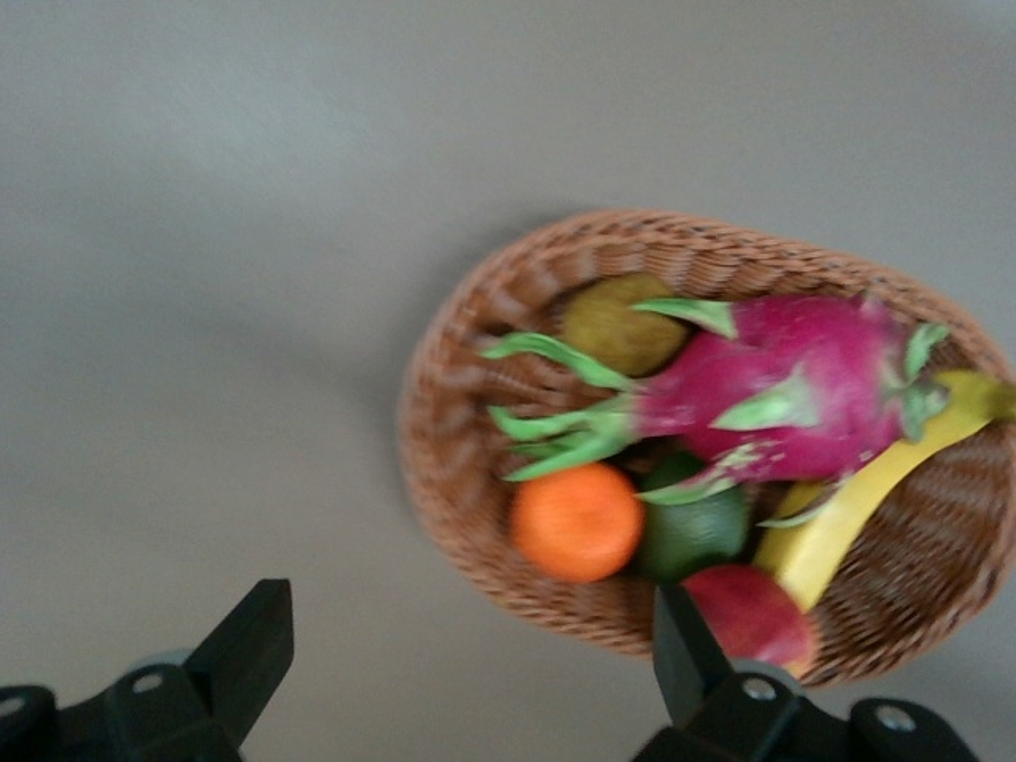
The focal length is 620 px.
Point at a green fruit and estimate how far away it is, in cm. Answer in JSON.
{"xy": [632, 342], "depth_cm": 32.8}
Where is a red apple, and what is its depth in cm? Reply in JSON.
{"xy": [756, 623], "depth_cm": 29.4}
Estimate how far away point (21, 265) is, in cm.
39.7
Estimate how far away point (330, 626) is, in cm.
42.6
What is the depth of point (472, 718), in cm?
43.2
